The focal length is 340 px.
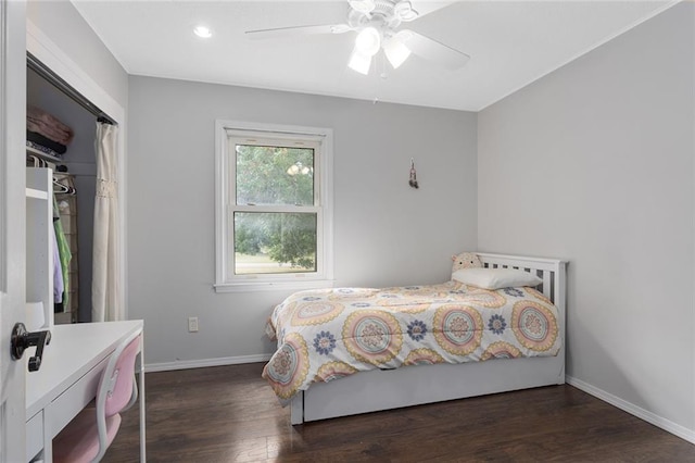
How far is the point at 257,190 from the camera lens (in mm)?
3211

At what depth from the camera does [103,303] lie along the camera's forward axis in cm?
236

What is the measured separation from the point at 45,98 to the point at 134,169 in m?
0.94

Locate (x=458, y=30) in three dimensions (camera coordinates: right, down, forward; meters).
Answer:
(0.73, -1.31, 2.24)

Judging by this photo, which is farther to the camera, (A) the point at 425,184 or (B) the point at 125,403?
(A) the point at 425,184

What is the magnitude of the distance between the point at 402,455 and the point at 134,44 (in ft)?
10.2

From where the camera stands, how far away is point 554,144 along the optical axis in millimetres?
2773

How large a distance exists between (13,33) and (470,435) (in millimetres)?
2447

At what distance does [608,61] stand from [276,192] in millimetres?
2750

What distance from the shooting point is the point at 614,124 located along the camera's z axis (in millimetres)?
2316

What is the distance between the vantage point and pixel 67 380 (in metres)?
1.05

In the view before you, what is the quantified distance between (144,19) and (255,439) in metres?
2.60

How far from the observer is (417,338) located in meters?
2.23

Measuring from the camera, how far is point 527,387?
251 cm

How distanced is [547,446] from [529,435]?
4.3 inches

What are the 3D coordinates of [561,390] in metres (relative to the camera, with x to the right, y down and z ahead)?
(1.57, 1.17, 2.51)

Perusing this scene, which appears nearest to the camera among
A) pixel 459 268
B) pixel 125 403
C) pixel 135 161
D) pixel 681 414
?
pixel 125 403

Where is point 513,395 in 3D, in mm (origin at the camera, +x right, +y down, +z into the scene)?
(1180, 1165, 2438)

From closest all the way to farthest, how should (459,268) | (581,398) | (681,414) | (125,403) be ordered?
(125,403)
(681,414)
(581,398)
(459,268)

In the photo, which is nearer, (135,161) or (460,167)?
(135,161)

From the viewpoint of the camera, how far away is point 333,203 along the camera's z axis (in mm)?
3289

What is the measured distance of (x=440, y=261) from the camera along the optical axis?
11.9ft

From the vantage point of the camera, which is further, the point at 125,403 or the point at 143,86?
the point at 143,86
